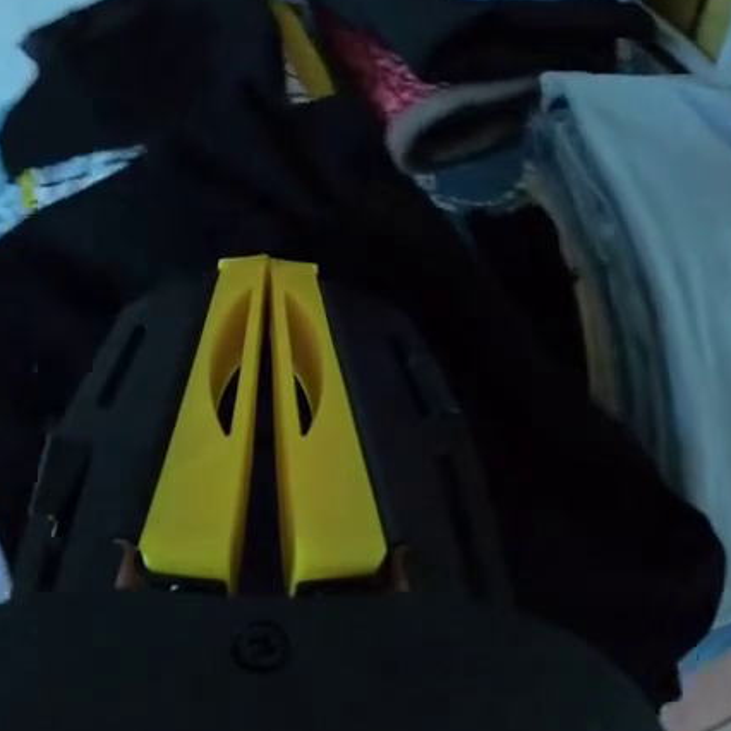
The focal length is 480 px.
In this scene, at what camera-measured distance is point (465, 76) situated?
1.227 feet

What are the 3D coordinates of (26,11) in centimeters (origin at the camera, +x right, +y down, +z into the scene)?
(-56.7, -60.0, 53.2)

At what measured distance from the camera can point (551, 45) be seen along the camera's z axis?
37.6cm

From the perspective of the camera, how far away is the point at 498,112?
42.4 centimetres

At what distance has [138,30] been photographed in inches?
16.12

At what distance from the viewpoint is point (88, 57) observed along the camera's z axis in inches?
15.25

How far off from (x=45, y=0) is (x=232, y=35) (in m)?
0.492

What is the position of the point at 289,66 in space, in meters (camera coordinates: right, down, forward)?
(-0.066, -0.292, 0.408)

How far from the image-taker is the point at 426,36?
1.123 feet

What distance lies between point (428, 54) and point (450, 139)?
108 mm

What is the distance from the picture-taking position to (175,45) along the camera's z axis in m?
0.404

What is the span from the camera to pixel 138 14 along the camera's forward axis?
42.0 centimetres

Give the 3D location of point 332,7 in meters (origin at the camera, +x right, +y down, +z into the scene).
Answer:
(-0.020, -0.378, 0.423)

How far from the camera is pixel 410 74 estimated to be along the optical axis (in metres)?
0.402

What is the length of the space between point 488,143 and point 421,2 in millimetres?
163
